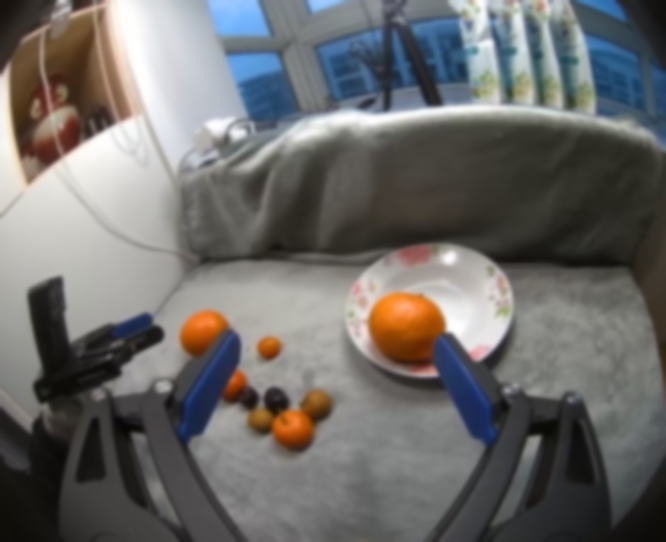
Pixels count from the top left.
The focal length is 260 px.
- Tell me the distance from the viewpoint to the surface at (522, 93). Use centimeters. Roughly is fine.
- 26 cm.
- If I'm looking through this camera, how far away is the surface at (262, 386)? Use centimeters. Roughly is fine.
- 26 cm.
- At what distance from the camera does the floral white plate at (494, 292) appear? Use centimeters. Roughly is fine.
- 23 cm.
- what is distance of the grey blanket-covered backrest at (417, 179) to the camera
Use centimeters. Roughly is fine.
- 27 cm.
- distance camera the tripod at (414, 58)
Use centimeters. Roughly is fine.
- 25 cm.
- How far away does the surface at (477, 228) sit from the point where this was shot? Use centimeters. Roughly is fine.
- 28 cm.
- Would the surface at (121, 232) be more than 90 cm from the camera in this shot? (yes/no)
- No.
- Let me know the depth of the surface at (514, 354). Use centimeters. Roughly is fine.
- 19 cm.
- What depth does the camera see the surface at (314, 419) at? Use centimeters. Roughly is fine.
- 21 cm.
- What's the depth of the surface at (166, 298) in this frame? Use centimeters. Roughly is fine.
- 47 cm.
